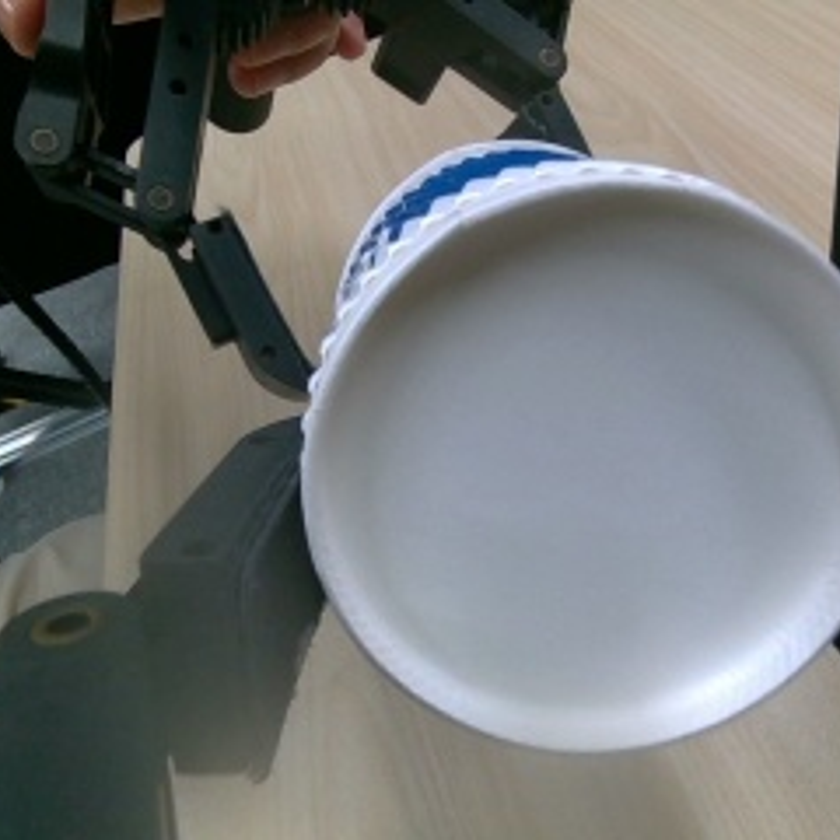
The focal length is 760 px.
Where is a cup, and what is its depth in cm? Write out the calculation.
Location: (603, 439)
Edges: (543, 748), (659, 168)
Size in pixels = √((659 − 543)² + (748 − 168)²) = 591 px
Physical size ≈ 5.5 cm
Distance = focal length × physical size ÷ size in pixels = 760 × 5.5 ÷ 591 = 7.1 cm
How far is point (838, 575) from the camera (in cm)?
7.5
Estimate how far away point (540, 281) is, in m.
0.07
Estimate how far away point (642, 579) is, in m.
0.07
